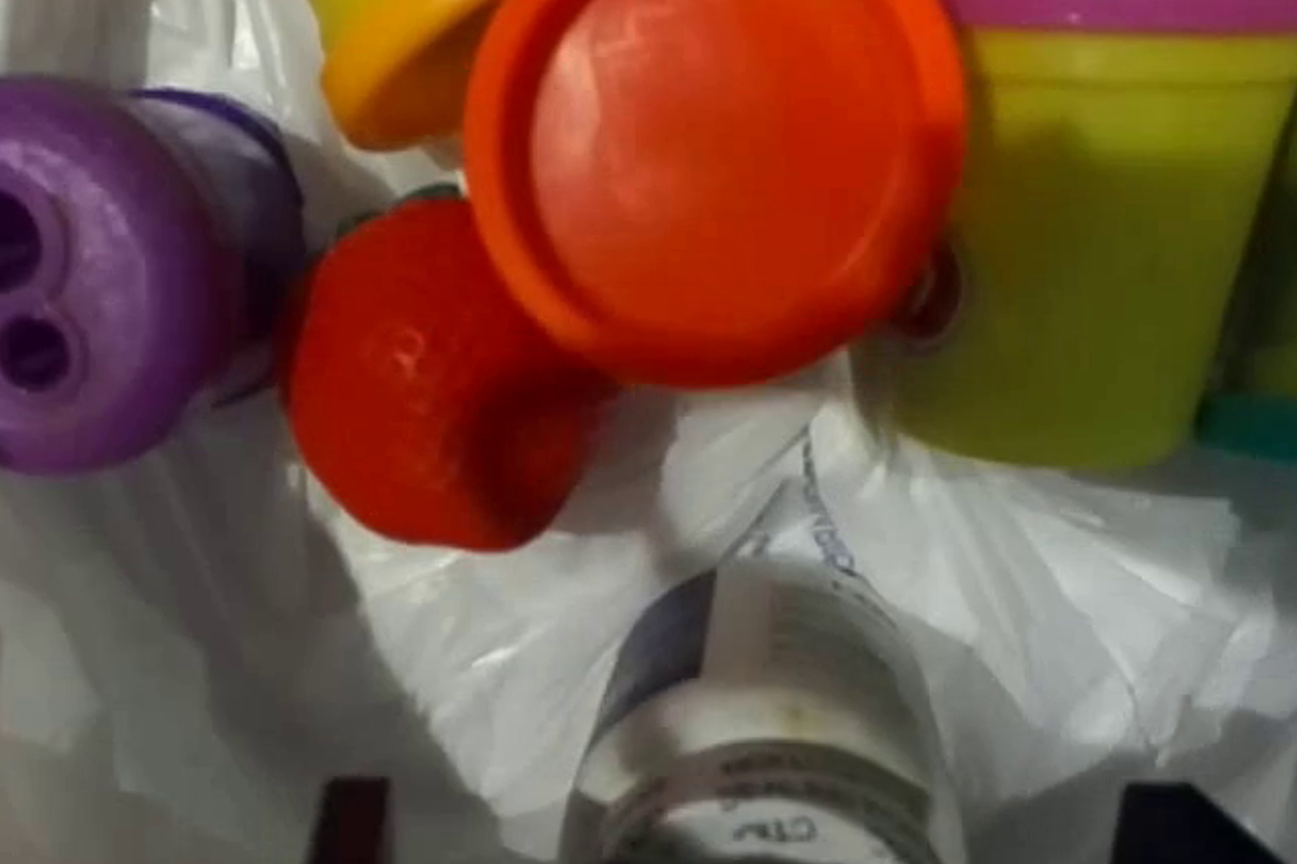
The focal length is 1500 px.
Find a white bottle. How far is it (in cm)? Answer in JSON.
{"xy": [766, 826], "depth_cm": 14.7}
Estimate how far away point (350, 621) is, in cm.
23.5
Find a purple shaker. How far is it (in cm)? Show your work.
Position in the image: (76, 248)
Edge pixels: (76, 82), (76, 472)
Apparent size = 472 - 82 = 390 px
Real size: about 4.4 cm
Depth = focal length * real size / apparent size = 1500 * 4.4 / 390 = 16.9 cm
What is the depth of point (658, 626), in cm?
19.9
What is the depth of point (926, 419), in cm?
18.0
